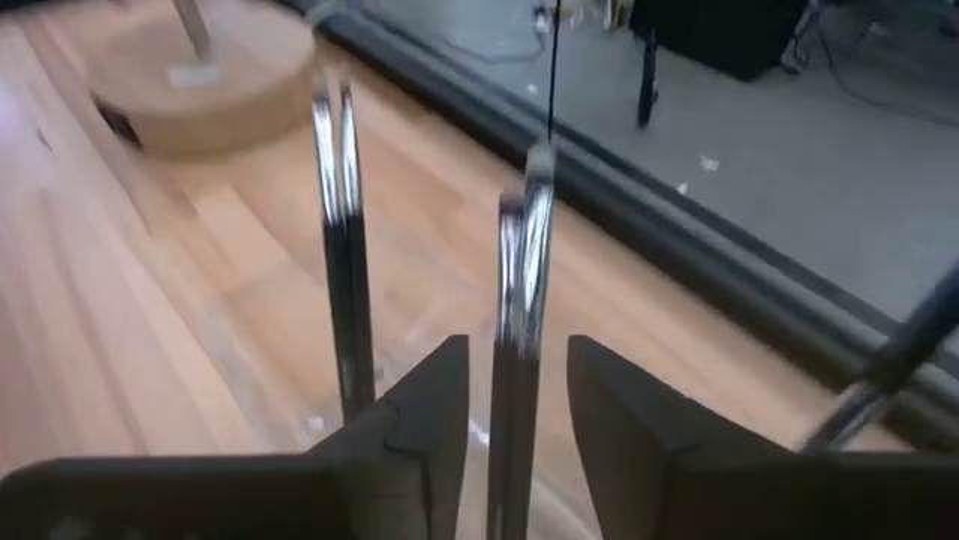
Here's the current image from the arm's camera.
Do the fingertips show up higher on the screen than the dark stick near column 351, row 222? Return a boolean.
False.
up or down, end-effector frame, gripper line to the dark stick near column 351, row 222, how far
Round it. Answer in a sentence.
In the wrist view, the vertical jog that puts the tool tip in line with the dark stick near column 351, row 222 is 2 cm up.
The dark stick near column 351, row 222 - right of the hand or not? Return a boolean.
false
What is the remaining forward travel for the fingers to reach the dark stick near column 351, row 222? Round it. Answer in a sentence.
Depth-wise, along the approach, the dark stick near column 351, row 222 lies in front of the fingers by 4 cm.
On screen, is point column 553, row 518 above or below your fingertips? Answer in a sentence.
In the picture, point column 553, row 518 is below the fingertips.
